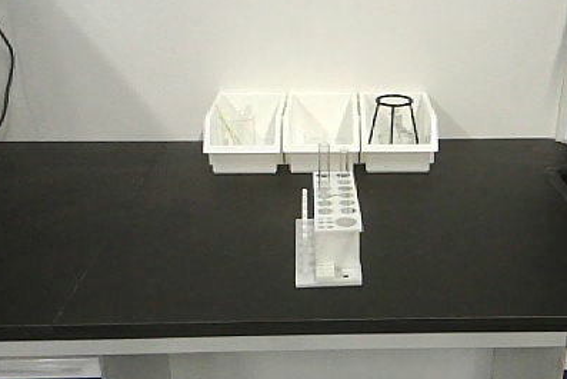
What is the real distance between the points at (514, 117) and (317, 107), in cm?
45.2
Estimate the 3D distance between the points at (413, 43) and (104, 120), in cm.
72.0
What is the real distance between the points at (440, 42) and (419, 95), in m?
0.12
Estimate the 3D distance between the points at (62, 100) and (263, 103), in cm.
46.2
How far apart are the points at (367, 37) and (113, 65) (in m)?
0.57
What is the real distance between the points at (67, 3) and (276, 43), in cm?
45.3
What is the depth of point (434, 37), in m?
1.53
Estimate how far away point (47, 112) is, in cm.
160.3
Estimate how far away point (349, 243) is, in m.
1.05
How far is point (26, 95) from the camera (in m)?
1.58
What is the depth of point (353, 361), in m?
1.44
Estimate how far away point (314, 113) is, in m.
1.58
